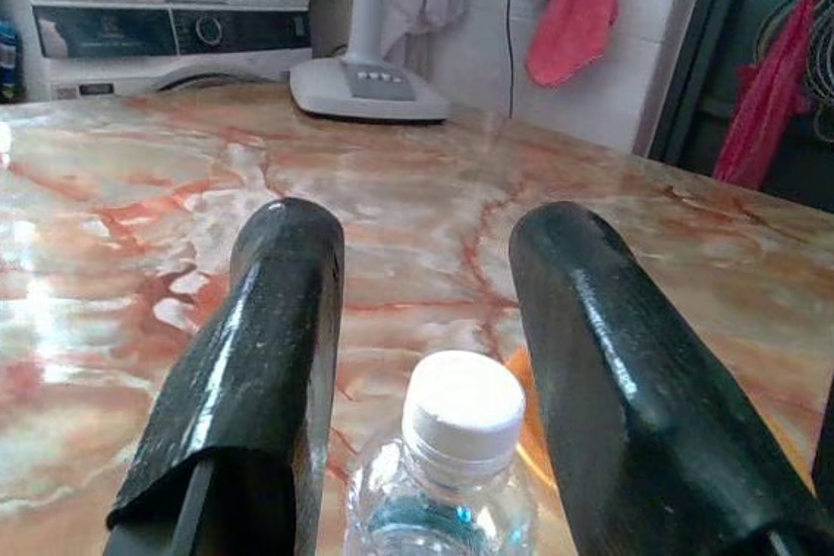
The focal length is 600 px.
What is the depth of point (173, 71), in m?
1.066
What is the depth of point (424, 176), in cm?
67.9
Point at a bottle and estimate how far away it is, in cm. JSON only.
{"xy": [437, 486], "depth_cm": 15.0}
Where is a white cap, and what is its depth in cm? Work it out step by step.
Location: (463, 408)
Edge pixels: (448, 473), (477, 355)
Size in pixels = √((477 − 448)² + (473 − 355)²) = 122 px
Physical size ≈ 3.1 cm
Depth = focal length × physical size ÷ size in pixels = 600 × 3.1 ÷ 122 = 15.2 cm
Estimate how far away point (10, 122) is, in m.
0.692
